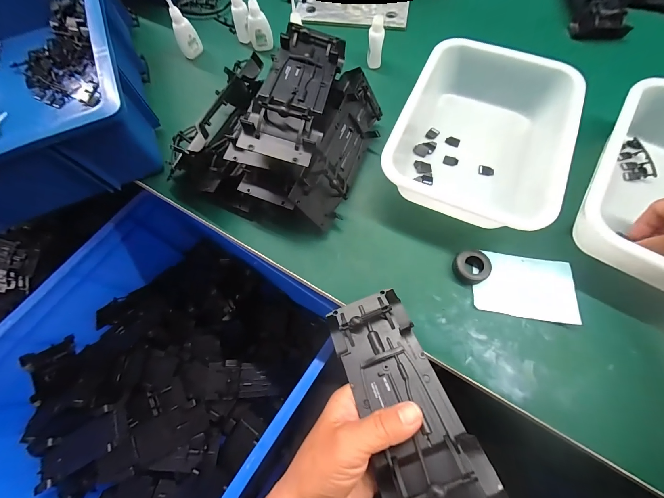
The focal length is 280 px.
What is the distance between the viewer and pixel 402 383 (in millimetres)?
226

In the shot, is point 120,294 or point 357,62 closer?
point 357,62

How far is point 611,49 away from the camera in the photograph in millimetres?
448

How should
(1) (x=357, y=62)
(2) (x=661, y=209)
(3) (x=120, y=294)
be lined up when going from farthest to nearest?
(3) (x=120, y=294)
(1) (x=357, y=62)
(2) (x=661, y=209)

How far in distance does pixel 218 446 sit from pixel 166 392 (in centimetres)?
15.6

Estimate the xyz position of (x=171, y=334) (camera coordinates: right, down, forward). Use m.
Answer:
(-0.362, 0.194, 0.634)

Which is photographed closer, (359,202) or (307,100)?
(307,100)

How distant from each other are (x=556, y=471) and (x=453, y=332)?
674mm

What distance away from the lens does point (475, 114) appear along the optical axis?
1.317 ft

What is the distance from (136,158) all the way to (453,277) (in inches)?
16.49

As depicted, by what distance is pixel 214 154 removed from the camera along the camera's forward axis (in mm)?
328

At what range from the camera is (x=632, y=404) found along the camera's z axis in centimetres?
26.6

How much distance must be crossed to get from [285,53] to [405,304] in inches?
12.34

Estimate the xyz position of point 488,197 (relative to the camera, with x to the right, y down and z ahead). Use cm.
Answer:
(18.9, -6.3, 33.6)

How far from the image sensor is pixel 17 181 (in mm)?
307

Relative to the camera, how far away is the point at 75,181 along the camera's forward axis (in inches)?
13.45

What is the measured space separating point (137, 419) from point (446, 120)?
0.80m

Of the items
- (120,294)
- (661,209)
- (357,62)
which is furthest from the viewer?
(120,294)

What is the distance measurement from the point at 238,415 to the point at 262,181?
568 mm

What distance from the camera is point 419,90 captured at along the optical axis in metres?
0.34

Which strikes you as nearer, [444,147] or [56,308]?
[444,147]

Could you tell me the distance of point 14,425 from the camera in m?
0.55

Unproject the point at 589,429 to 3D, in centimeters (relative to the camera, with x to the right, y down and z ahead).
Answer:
(23.9, 16.7, 25.9)
